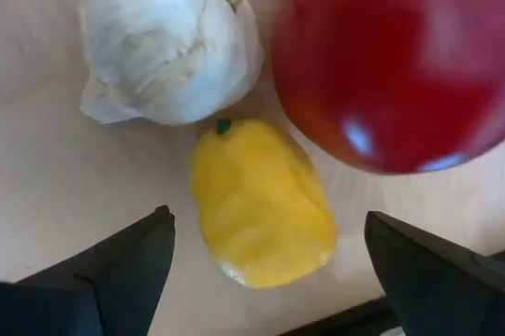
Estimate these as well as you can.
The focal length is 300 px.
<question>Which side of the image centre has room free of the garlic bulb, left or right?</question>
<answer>right</answer>
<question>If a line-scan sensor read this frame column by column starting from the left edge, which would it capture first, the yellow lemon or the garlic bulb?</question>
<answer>the garlic bulb</answer>
